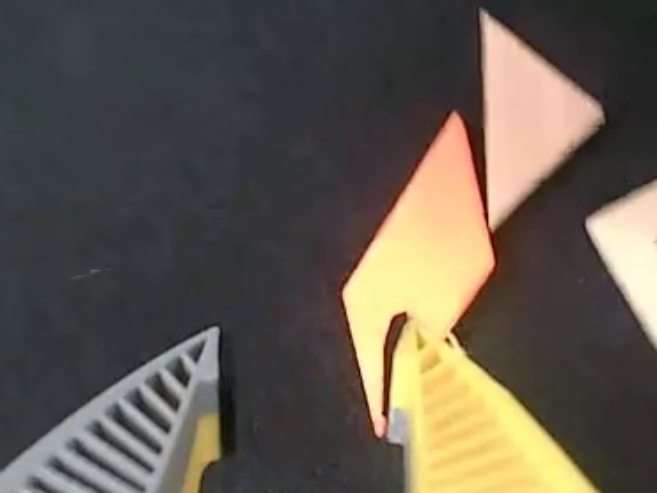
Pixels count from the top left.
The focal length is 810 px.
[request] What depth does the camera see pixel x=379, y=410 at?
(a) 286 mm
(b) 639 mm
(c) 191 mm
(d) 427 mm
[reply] (c) 191 mm
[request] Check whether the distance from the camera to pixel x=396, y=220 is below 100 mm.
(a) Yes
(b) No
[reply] (b) No
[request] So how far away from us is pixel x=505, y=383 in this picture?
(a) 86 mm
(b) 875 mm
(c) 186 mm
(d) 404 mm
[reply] (c) 186 mm
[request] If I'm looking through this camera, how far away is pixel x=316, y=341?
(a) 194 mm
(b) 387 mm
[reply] (a) 194 mm
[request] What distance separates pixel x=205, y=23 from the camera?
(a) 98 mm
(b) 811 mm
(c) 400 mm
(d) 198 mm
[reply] (d) 198 mm
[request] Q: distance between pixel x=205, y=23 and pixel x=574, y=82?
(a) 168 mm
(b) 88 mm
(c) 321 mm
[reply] (b) 88 mm
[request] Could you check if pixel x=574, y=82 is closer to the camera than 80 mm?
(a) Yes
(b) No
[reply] (b) No
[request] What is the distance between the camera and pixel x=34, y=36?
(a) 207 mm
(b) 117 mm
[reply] (a) 207 mm
